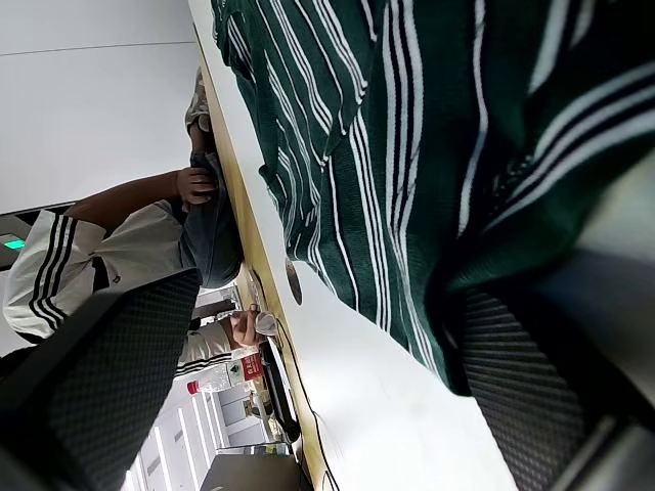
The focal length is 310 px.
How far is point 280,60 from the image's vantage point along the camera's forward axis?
16.2 cm

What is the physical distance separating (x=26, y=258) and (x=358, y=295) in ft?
3.22

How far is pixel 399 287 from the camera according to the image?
10.2 cm

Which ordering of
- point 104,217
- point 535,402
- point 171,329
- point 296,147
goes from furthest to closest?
1. point 104,217
2. point 296,147
3. point 171,329
4. point 535,402

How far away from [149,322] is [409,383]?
0.12 m

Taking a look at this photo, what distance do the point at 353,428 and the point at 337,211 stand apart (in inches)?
7.87

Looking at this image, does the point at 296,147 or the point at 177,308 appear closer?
the point at 177,308

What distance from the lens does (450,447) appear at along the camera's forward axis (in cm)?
12.5

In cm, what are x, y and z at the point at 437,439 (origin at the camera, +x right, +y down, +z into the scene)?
(4.7, 7.6, 13.3)

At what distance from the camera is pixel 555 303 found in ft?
0.22

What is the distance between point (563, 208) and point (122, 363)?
0.306 feet

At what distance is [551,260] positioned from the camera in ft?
0.22

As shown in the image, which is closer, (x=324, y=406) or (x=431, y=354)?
(x=431, y=354)

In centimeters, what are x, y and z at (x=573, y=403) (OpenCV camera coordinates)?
(3.8, 2.2, 4.7)

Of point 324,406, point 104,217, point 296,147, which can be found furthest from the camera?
point 104,217

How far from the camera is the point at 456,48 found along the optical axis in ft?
0.20

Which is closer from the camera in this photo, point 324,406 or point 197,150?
point 324,406

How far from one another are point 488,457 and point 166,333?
11.0 centimetres

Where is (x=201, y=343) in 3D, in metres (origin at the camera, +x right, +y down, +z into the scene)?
(-0.384, 0.245, 0.935)

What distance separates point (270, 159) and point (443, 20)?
0.567 ft

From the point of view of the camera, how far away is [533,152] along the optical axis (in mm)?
61

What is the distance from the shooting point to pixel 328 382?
0.29 metres

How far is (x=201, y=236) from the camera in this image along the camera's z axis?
85.1 centimetres
